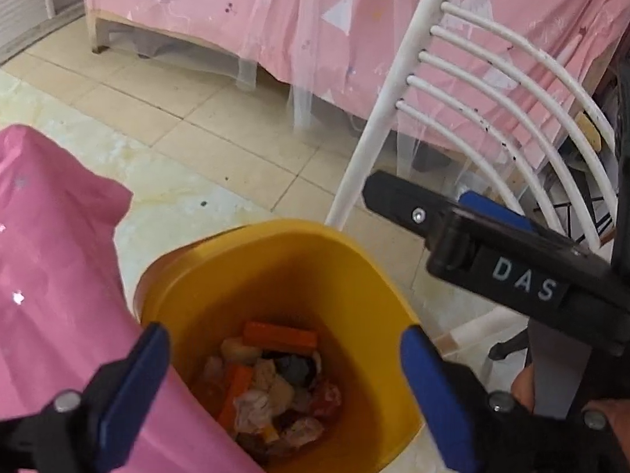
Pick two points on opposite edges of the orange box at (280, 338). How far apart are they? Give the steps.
Real size: about 9.5 cm
Opposite edges: (243, 332), (317, 345)
Size in pixels = sqrt((317 - 243)^2 + (345 - 332)^2) = 75 px
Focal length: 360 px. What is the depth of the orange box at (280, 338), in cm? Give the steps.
Depth = focal length * real size / size in pixels = 360 * 9.5 / 75 = 45.6 cm
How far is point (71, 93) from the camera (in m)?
1.30
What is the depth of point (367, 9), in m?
0.91
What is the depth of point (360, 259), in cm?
32.2
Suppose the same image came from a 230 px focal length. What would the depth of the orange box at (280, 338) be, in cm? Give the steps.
Depth = focal length * real size / size in pixels = 230 * 9.5 / 75 = 29.1 cm
